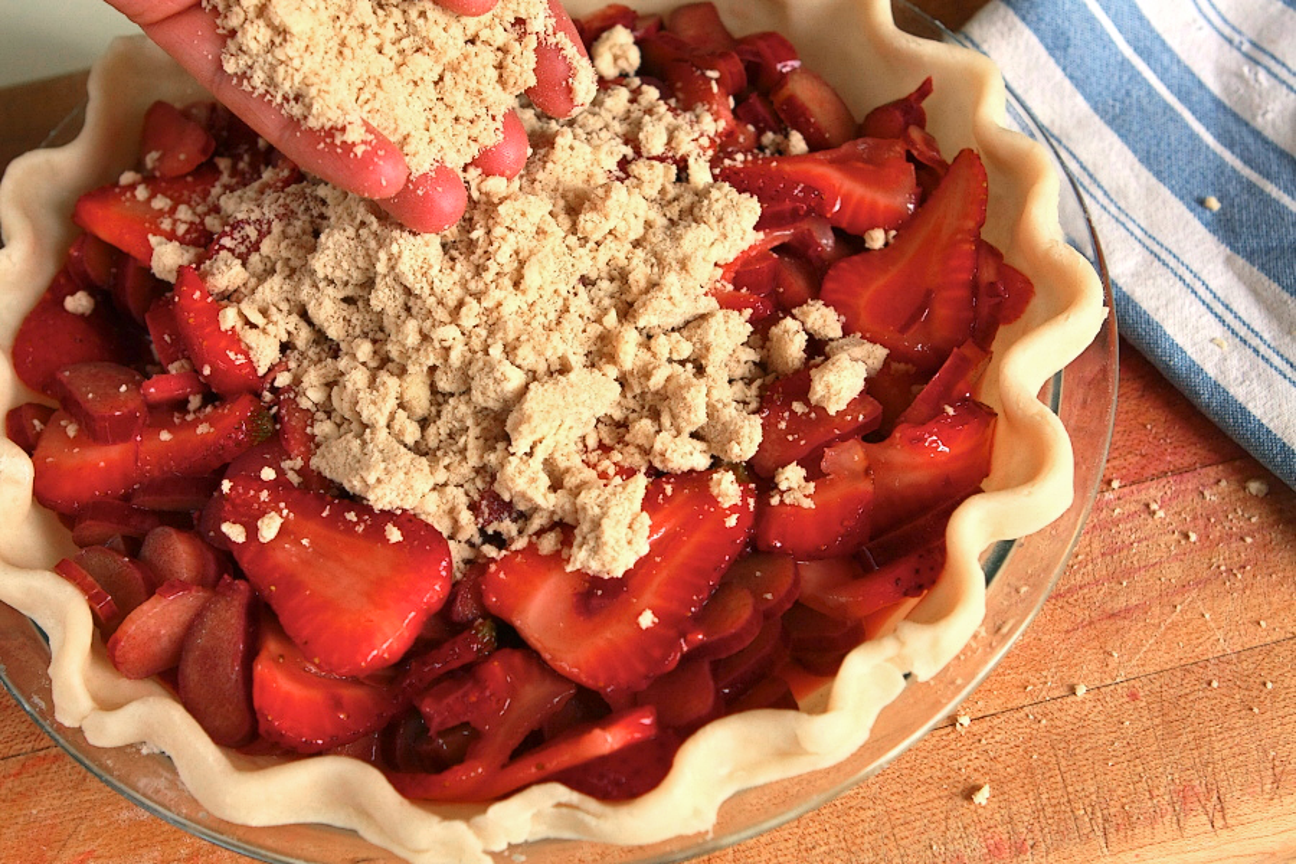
The sliced strawberry at 630,602 has a width of 3.7 centimetres.
Taking its longest dimension, the sliced strawberry at 630,602 measures about 5.2 centimetres.
The sliced strawberry at 630,602 lies at roughly 33.7 centimetres from the camera.
